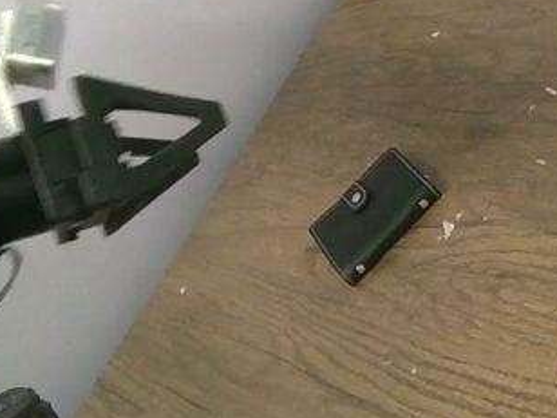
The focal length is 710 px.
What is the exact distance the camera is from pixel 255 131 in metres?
0.84

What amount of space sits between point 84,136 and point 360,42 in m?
0.49

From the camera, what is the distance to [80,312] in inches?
32.53

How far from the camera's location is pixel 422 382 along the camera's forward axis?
0.48 meters

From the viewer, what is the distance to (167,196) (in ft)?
2.86

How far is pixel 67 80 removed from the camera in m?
0.78

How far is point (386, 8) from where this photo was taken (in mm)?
795

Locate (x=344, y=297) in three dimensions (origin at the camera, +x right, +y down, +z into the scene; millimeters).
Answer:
(55, 72, 579)

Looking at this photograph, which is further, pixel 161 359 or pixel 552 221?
pixel 161 359

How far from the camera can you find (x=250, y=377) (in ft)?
1.98

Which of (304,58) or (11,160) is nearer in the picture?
(11,160)

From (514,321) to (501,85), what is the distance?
22.7 cm

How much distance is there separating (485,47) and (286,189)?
242 millimetres

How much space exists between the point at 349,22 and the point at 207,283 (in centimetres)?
35.0

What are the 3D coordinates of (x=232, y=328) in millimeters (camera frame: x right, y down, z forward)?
(-40, 108, 659)

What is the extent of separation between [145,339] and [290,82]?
334 mm

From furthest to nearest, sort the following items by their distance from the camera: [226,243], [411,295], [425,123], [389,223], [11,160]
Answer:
[226,243] > [425,123] > [389,223] > [411,295] > [11,160]

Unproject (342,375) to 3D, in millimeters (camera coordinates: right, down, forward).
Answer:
(49, 125, 533)

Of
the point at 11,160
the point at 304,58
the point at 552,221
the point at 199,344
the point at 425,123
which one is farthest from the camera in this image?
the point at 304,58

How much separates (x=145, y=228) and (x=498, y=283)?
1.604ft

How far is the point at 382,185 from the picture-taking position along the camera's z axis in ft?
1.94

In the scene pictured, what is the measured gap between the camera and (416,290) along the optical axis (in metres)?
0.53
